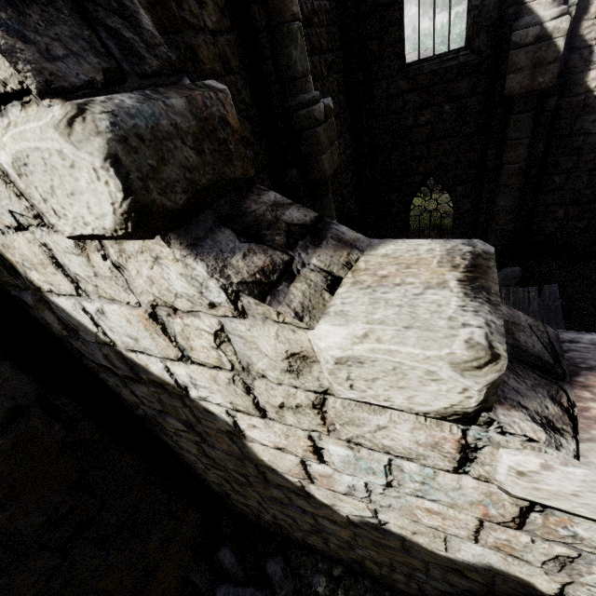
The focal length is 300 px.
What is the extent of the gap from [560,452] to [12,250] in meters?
2.87

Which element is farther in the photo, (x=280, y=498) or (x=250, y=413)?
(x=280, y=498)

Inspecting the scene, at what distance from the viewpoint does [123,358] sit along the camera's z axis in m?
2.25

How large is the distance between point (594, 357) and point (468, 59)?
9437 millimetres

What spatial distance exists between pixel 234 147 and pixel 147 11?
3.14 meters

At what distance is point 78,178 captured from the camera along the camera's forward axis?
108 centimetres

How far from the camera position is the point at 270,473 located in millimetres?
2754

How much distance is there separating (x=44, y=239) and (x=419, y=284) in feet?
6.08

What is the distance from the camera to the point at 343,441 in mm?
1756

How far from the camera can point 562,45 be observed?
6.46 metres

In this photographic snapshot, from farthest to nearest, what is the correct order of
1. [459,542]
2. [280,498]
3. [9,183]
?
[280,498]
[459,542]
[9,183]

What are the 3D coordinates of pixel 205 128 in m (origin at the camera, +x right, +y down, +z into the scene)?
(-0.41, -0.74, 1.31)

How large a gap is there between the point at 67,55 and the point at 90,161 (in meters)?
0.42

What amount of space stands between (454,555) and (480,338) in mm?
2368

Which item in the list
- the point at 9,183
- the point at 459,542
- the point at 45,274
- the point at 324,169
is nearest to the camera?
the point at 9,183

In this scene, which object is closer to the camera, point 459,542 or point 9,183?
point 9,183

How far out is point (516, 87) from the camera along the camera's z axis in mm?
7133

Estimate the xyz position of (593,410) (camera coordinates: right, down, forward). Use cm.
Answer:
(123, 47, 124)

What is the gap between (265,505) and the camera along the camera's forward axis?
12.3 feet

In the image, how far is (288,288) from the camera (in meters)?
1.28

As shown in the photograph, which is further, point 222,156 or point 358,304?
point 222,156

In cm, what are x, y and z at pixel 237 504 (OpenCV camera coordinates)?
(-92, 310, 448)

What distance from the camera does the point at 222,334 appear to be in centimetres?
148
